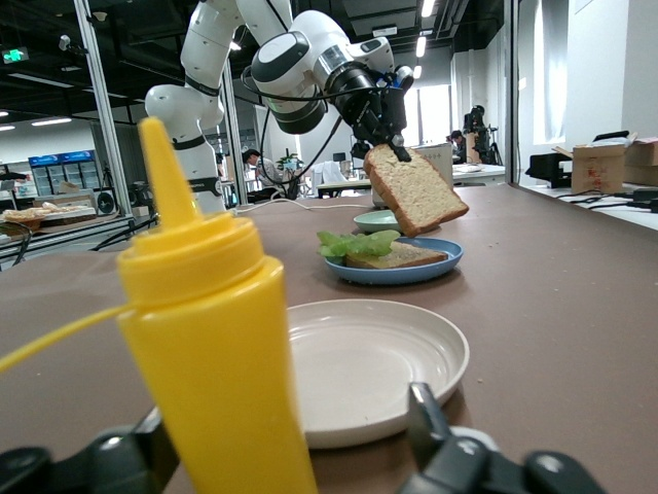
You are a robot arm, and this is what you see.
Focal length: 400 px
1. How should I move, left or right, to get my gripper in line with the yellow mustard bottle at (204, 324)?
left
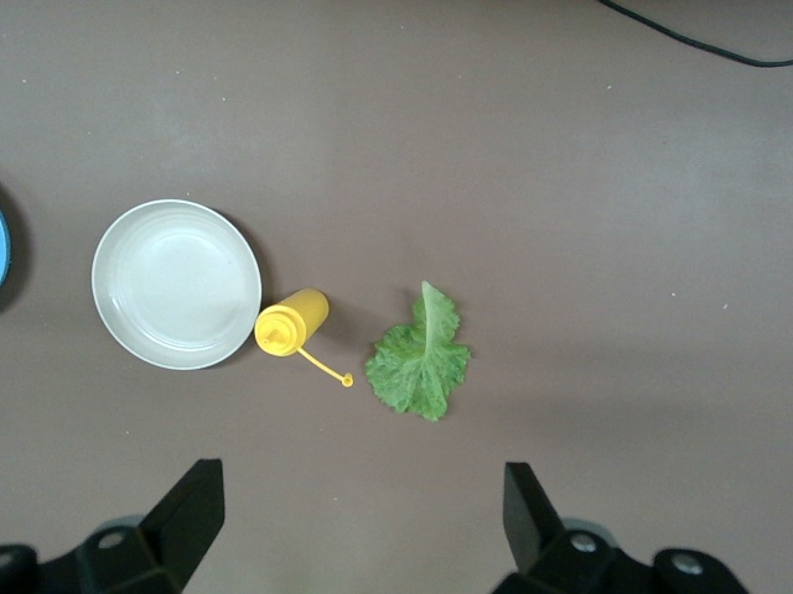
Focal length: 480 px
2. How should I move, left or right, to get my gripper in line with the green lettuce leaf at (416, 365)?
right
